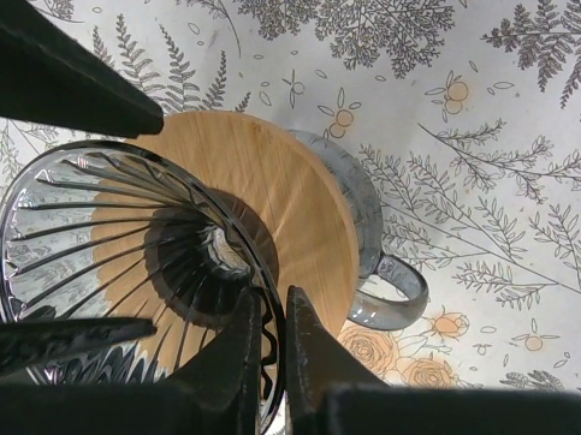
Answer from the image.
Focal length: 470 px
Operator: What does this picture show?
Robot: Dark gripper fingers are around a ribbed clear glass cone with a round wooden collar, above a glass handle and a white surface printed with leaves and flowers.
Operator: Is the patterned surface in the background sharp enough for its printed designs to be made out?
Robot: Yes, they are clear
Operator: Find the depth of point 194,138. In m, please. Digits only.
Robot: 0.175
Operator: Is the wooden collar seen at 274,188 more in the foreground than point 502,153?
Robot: yes
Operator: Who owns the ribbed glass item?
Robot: The photo can't tell us
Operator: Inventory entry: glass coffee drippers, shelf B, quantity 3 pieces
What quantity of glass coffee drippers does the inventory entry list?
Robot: The entry lists 3 pieces.
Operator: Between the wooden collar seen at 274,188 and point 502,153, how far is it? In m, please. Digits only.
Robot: 0.144
